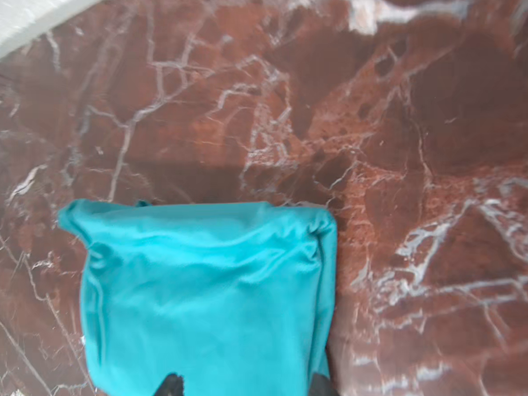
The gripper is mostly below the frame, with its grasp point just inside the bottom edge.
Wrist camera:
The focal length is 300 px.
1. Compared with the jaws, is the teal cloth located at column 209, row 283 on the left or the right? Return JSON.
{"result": "left"}
